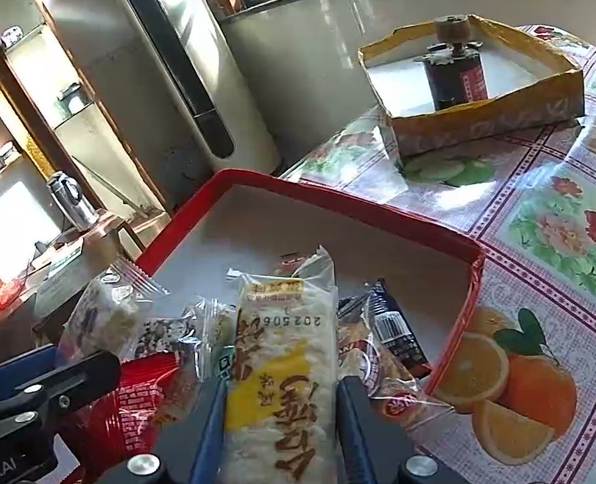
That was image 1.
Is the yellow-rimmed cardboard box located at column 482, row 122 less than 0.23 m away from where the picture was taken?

no

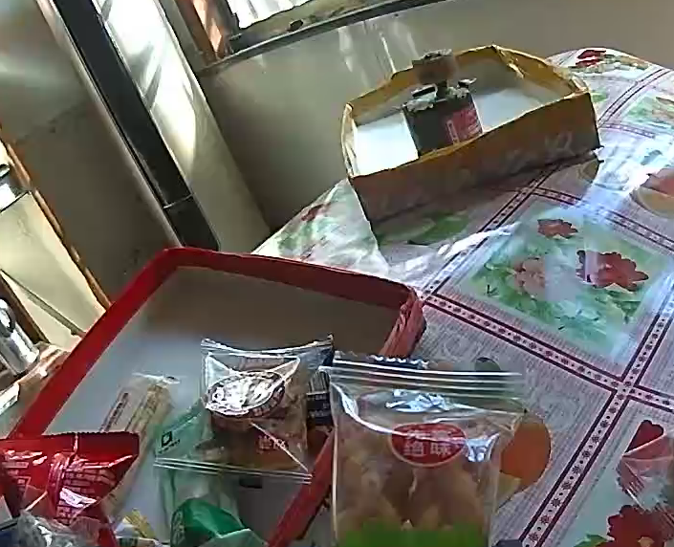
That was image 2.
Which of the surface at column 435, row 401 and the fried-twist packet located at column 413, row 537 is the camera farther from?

surface at column 435, row 401

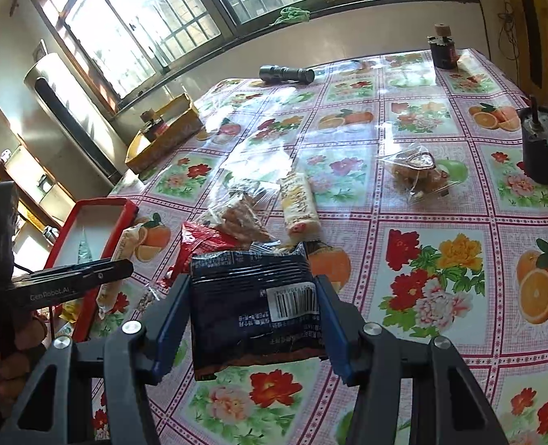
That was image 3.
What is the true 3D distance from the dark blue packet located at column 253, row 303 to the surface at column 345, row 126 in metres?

0.310

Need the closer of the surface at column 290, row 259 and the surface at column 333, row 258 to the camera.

surface at column 290, row 259

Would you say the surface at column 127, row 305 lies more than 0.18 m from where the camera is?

yes

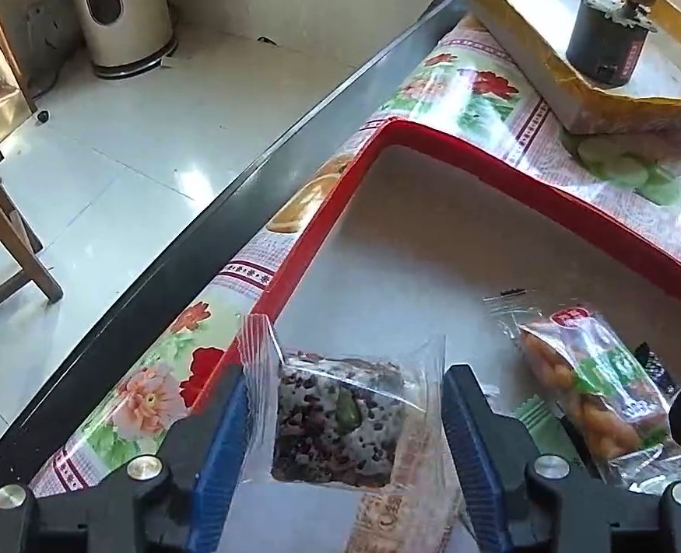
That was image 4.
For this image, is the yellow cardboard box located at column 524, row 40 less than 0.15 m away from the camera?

no

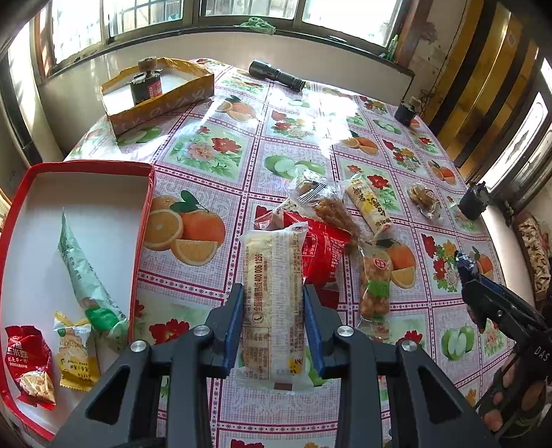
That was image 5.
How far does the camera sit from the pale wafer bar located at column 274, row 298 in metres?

0.107

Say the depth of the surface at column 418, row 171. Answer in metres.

0.366

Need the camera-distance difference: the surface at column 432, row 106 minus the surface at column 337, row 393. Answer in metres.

0.882

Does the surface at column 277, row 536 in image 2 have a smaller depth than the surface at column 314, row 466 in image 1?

no

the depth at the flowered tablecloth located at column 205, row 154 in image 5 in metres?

0.259

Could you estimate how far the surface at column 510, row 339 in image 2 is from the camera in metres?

0.291

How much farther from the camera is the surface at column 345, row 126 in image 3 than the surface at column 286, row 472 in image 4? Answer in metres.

0.225

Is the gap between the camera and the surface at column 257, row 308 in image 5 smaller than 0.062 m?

no

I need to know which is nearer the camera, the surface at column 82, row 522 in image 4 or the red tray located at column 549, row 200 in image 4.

surface at column 82, row 522 in image 4

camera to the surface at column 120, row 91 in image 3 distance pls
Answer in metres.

1.693

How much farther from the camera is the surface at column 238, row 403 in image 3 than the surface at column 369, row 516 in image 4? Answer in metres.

0.023

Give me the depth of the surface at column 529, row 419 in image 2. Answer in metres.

0.253

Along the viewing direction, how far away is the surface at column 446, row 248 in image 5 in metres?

0.264

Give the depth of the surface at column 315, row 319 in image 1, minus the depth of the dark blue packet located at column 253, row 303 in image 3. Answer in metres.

0.024

